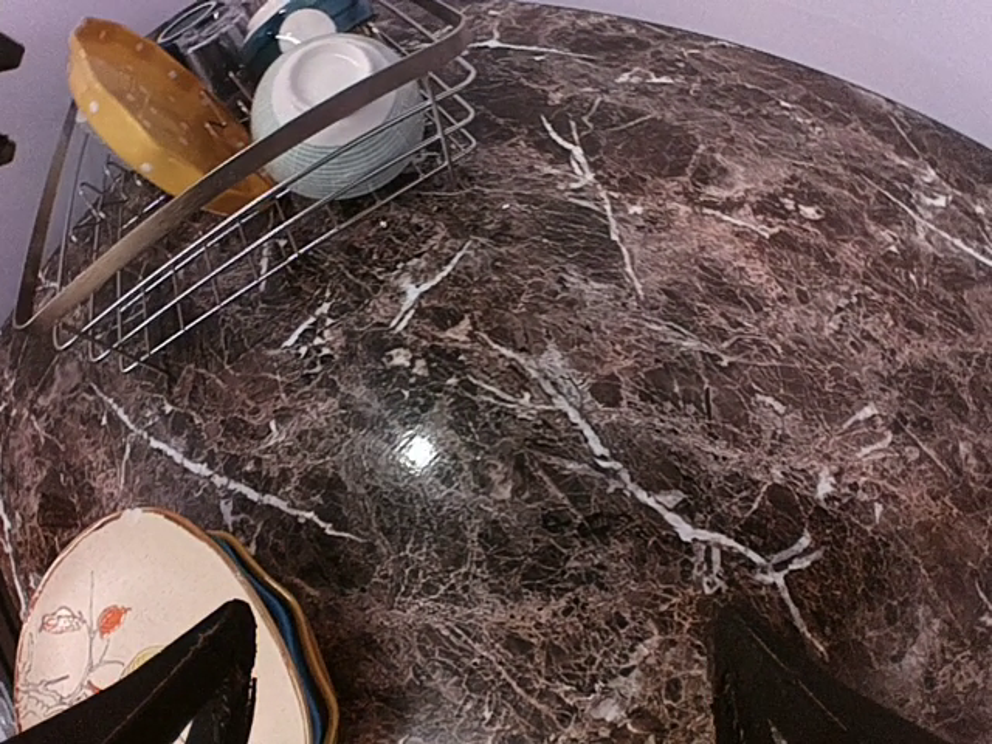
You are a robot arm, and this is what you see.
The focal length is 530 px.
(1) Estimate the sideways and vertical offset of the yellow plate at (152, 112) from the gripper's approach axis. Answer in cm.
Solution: 18.7cm left / 11.9cm up
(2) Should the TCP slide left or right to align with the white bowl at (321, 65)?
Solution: left
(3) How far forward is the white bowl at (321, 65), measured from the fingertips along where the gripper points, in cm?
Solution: roughly 23.2cm
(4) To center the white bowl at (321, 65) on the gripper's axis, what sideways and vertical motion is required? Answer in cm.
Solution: 8.8cm left / 13.1cm up
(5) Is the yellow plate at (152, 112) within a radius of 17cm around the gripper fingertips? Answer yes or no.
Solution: no
